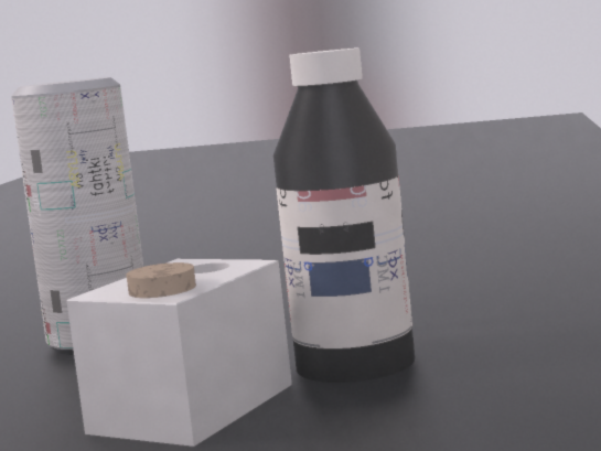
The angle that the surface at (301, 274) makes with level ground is 90 degrees.
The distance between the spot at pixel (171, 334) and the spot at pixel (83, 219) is 0.151 metres.
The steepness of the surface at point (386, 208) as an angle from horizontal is 90 degrees.
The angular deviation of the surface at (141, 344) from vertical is 0 degrees.
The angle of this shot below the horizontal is 10 degrees.
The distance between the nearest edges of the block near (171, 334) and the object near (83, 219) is 0.070 metres.
